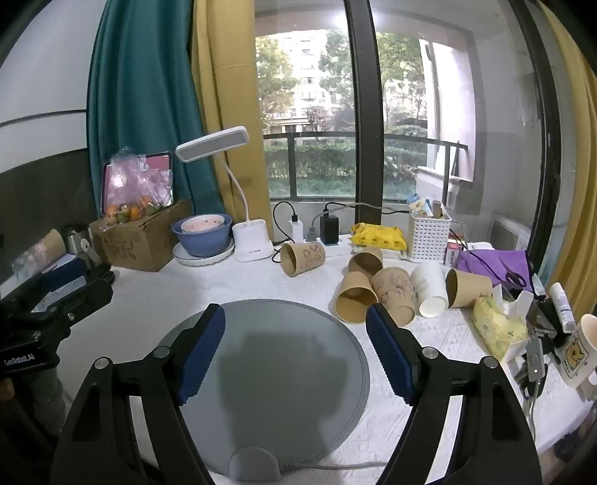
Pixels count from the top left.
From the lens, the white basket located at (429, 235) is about 49.3 centimetres away.
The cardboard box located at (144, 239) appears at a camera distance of 47.1 centimetres.
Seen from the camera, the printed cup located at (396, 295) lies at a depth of 33.1 centimetres.
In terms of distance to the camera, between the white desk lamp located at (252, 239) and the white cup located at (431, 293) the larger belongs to the white desk lamp.
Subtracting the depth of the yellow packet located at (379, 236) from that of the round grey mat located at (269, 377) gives -28.7 centimetres.
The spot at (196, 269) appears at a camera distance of 54.1 centimetres.
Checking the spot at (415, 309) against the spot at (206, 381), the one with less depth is the spot at (206, 381).
